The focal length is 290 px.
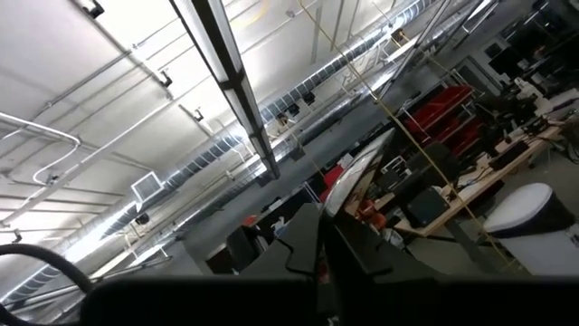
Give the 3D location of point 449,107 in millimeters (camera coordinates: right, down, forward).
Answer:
(2469, -898, 4532)

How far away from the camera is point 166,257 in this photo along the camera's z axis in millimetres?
4832

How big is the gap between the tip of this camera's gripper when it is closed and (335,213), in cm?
1.8

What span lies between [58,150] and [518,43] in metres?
6.082

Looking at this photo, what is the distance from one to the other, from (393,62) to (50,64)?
4.535m

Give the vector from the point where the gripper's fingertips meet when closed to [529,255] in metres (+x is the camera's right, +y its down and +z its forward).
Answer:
(1.359, 0.502, 1.549)

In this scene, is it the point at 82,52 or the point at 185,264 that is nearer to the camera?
the point at 82,52

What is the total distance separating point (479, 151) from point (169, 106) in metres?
2.926

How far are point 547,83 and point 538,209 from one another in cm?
143.1

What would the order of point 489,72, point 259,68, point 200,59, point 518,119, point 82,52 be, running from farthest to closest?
1. point 489,72
2. point 259,68
3. point 200,59
4. point 518,119
5. point 82,52

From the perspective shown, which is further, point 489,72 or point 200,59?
point 489,72

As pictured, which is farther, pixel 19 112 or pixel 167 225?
pixel 167 225

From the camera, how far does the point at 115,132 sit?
2943 mm

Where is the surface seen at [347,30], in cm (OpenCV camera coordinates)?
(80.1, -189.1, 409.3)

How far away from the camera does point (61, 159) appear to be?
275.8cm

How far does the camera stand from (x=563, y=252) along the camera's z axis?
62.17 inches

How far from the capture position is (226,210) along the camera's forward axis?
16.084 feet

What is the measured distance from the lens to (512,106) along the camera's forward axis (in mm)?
2557

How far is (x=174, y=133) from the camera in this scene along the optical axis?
3570 millimetres

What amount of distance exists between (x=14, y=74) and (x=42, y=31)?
372 millimetres

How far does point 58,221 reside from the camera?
137.26 inches

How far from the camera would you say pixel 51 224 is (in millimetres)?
3443

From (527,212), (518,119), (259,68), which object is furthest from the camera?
(259,68)

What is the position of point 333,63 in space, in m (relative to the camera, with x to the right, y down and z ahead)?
(0.599, -1.424, 4.115)

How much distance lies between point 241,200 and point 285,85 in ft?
6.654

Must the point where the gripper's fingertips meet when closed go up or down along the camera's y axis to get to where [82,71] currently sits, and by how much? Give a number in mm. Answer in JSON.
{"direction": "up", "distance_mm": 726}

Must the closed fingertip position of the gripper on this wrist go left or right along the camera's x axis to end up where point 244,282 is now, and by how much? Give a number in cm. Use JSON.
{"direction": "left", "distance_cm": 1.6}
